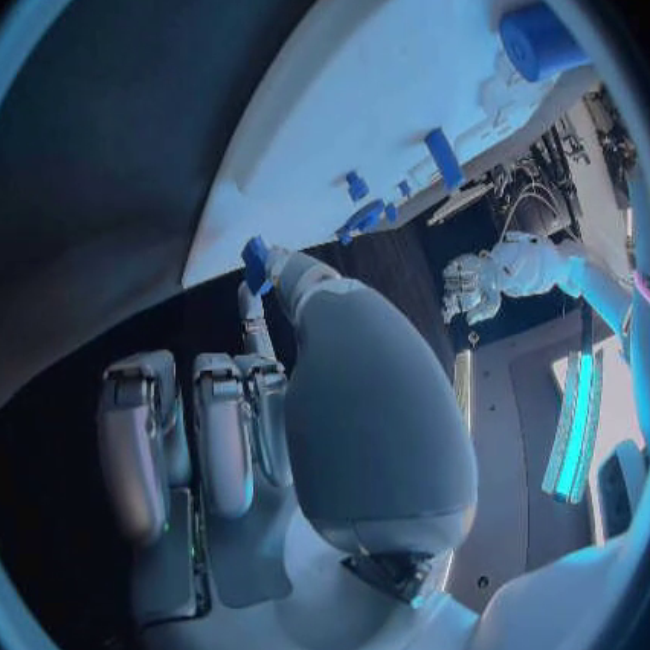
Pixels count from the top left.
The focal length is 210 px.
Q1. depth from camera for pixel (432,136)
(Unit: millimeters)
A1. About 122 millimeters from the camera.

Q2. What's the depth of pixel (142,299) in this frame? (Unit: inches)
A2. Maybe 5.2 inches.

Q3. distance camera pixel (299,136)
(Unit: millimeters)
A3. 76 millimeters.

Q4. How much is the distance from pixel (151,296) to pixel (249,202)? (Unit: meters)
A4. Roughly 0.114 meters.

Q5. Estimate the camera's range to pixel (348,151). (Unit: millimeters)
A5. Roughly 107 millimeters from the viewpoint.

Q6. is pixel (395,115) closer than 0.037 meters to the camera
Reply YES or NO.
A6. NO

